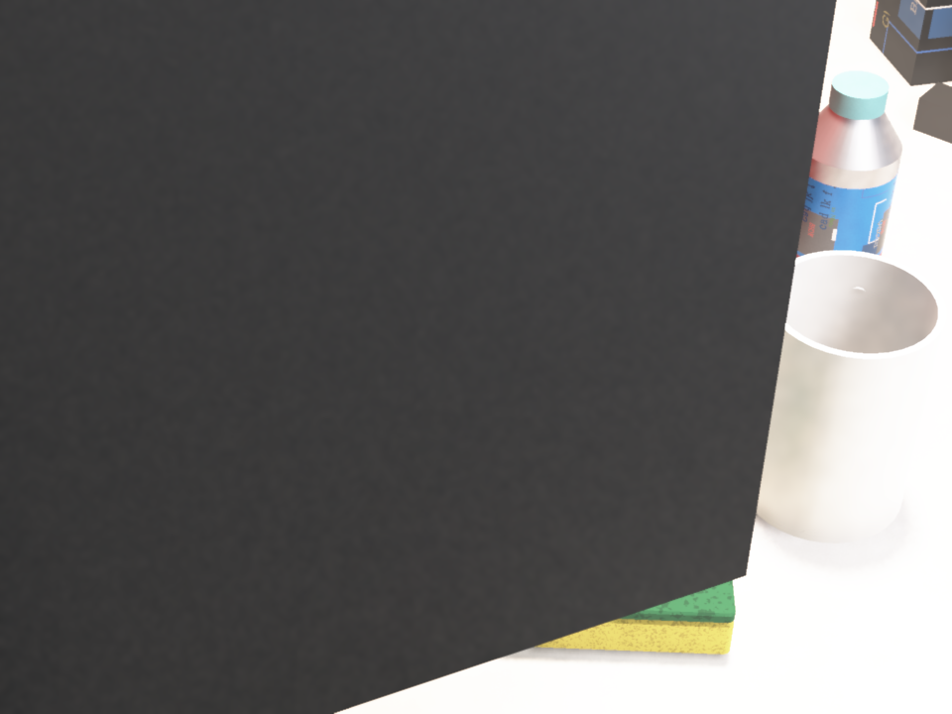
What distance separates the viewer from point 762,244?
493mm

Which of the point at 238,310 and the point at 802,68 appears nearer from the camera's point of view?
the point at 238,310

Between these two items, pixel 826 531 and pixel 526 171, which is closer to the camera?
pixel 526 171

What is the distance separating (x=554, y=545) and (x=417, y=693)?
0.496ft

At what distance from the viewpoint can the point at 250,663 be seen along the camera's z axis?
0.517m

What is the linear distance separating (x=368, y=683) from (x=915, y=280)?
0.319 m

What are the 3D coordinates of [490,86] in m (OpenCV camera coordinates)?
(0.004, -0.072, 0.416)

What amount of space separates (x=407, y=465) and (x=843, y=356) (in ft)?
0.810

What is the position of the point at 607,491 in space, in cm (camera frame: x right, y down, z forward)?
(4.5, 4.6, 53.6)

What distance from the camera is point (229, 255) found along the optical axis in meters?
0.415

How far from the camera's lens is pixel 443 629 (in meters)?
0.546

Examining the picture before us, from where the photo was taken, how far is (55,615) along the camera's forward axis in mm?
469

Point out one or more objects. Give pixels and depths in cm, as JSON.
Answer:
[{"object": "bottle", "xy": [852, 169], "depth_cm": 82.5}]

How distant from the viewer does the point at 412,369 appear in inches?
18.36

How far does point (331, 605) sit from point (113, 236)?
16.9cm

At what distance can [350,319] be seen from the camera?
1.461ft

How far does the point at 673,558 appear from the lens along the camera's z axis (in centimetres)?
57.5

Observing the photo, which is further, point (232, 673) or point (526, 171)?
point (232, 673)
